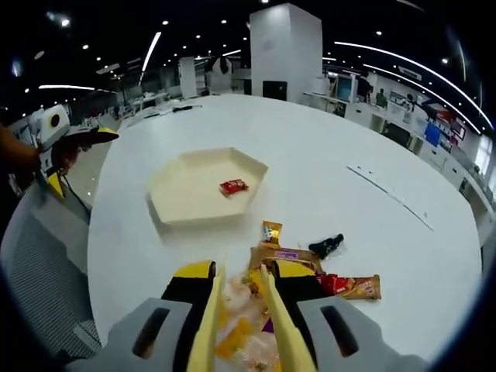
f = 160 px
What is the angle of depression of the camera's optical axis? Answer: 38 deg
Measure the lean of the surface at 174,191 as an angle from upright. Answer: 87 deg
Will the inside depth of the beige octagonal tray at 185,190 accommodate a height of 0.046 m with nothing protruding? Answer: no
